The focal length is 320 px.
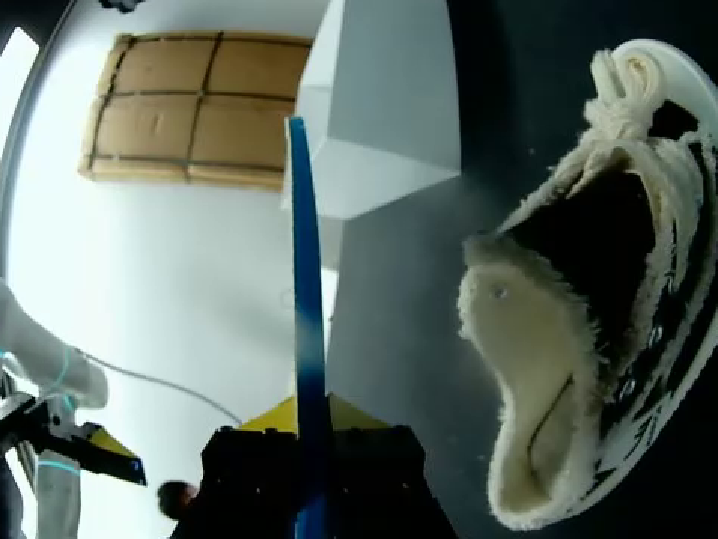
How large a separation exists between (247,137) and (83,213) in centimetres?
91.0

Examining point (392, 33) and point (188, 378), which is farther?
point (188, 378)

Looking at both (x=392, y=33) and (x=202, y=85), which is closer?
(x=392, y=33)

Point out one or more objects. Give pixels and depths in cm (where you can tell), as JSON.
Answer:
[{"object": "insole", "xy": [306, 378], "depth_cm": 8.4}, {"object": "shoe", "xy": [586, 321]}]

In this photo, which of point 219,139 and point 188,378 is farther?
point 188,378

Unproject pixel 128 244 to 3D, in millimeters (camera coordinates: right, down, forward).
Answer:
(-1061, -131, 1207)

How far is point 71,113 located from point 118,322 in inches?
46.88

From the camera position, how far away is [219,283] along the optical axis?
1361mm

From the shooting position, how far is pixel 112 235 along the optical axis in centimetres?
117.5

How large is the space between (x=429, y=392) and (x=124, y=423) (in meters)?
1.72

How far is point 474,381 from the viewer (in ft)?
0.82

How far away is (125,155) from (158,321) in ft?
2.62

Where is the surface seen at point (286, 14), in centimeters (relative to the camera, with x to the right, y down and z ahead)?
(-30.7, -130.6, 121.1)

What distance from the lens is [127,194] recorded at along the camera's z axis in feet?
3.89

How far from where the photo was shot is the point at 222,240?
135.0 cm

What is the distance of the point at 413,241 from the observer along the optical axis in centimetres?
39.0

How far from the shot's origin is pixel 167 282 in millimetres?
1283

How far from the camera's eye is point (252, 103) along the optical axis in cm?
123.0
